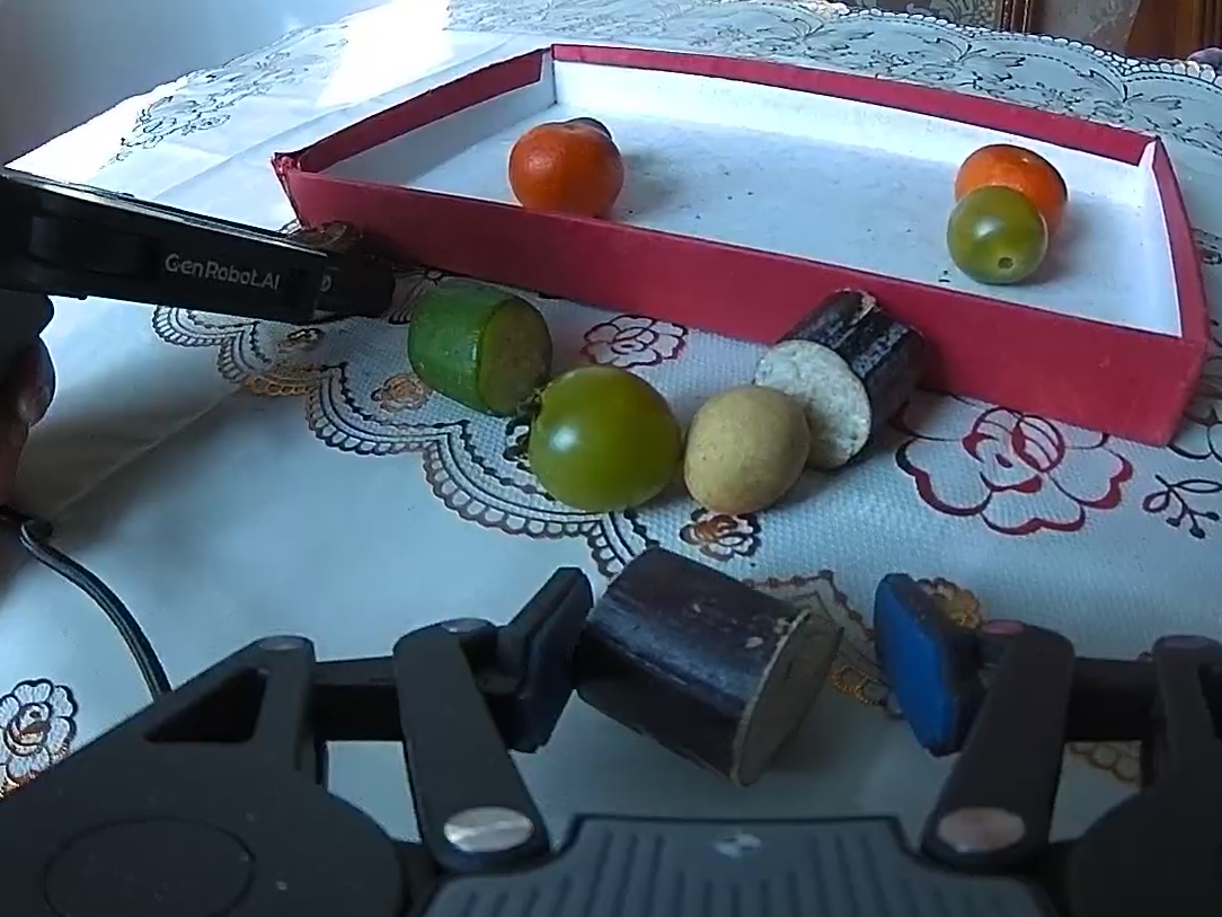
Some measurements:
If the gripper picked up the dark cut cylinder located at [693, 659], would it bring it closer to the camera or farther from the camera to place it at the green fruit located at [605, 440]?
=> farther
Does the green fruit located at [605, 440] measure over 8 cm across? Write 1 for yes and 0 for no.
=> 0
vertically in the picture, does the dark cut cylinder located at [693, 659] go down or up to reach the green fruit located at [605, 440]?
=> up
